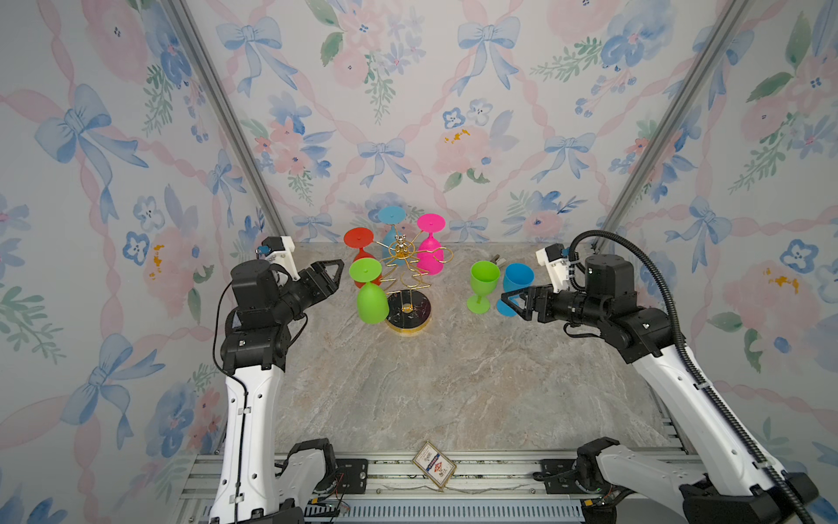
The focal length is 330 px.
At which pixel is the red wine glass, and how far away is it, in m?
(360, 238), 0.827 m
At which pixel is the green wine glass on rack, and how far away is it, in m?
(372, 303), 0.818 m
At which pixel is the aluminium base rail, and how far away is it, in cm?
(488, 488), 74.4 cm
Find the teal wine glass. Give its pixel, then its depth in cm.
(391, 216), 88.1 cm
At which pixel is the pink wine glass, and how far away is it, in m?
(431, 251), 0.807 m
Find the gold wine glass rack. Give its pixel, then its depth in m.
(409, 308), 1.024 m
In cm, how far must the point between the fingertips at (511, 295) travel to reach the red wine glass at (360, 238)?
39.7
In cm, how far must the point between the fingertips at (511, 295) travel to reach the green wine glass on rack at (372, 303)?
34.0
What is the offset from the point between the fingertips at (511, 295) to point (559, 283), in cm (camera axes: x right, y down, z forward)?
7.0, -2.8, -7.8
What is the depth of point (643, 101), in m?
0.865
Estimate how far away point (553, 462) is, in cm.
77.6
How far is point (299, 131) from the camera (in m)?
0.930
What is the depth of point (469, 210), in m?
1.161
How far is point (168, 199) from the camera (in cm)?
67.9
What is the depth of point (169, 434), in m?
0.696
